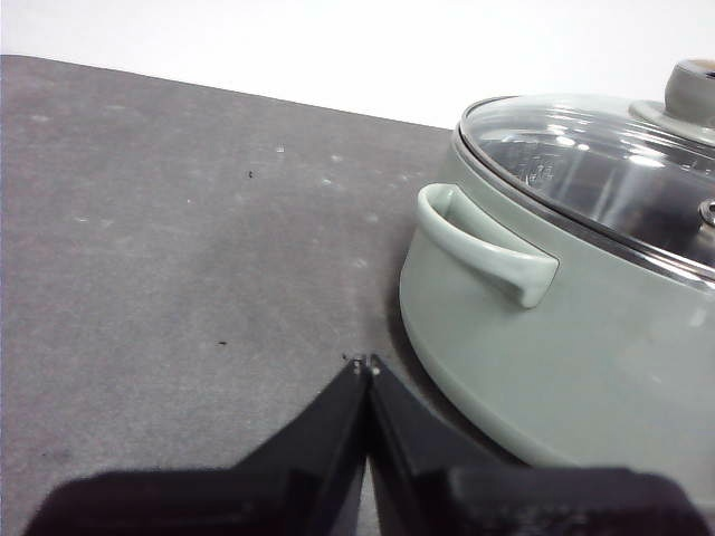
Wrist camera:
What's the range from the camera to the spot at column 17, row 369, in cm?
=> 25.9 cm
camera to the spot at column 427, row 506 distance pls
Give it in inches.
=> 2.5 in
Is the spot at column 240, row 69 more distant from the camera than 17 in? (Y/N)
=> Y
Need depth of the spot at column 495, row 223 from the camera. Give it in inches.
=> 9.2 in
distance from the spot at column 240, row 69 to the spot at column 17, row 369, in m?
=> 0.561 m
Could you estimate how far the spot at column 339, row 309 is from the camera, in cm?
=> 35.3 cm
